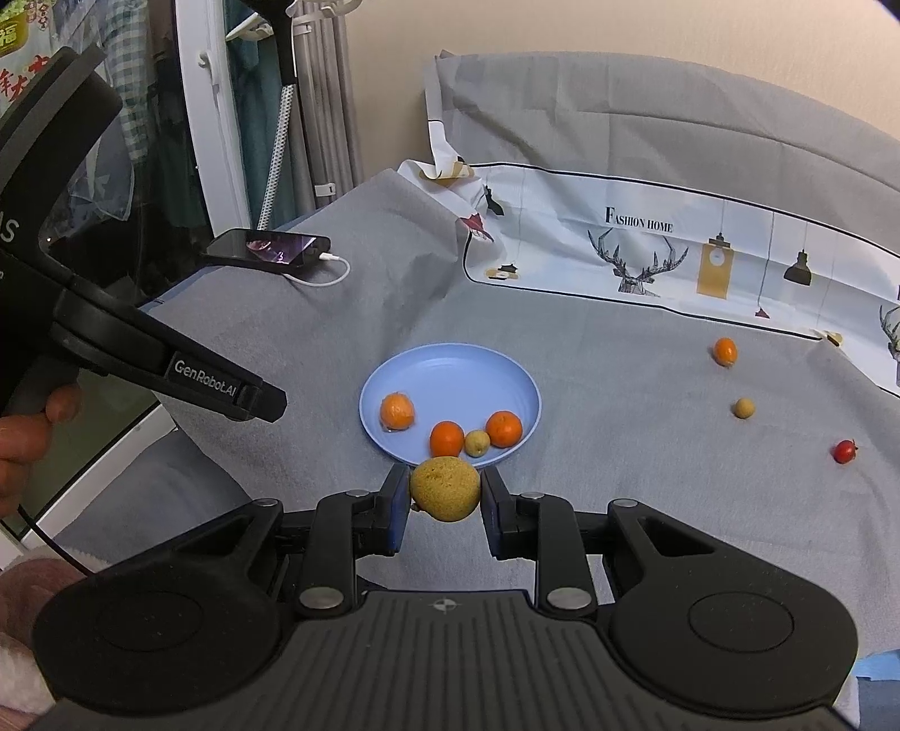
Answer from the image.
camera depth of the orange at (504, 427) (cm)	41.9
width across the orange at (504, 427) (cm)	3.5
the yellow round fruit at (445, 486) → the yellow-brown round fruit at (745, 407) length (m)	0.485
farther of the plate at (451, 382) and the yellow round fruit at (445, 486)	plate
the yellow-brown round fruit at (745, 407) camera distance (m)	0.435
